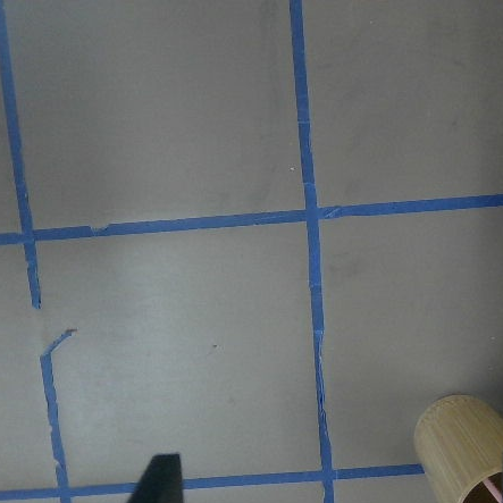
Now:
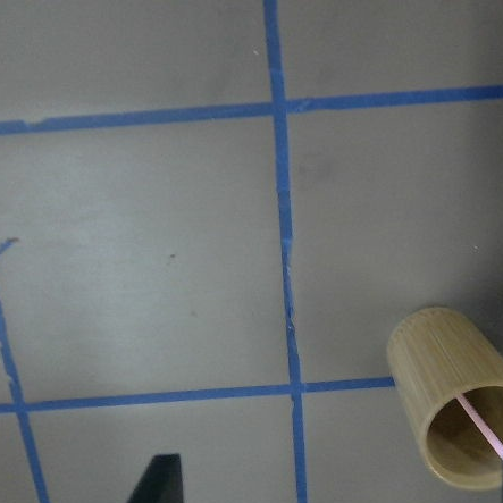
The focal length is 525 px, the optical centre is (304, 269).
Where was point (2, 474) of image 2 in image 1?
out of view
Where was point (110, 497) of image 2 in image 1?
out of view
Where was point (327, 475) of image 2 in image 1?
out of view
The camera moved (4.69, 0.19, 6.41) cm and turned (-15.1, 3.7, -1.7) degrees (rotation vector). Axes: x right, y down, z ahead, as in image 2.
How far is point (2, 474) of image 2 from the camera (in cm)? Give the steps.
Match in image 1: out of view, so can't triangulate
Depth ~ 50.0 cm
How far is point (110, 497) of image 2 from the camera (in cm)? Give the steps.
Match in image 1: out of view, so can't triangulate
Depth ~ 51.7 cm
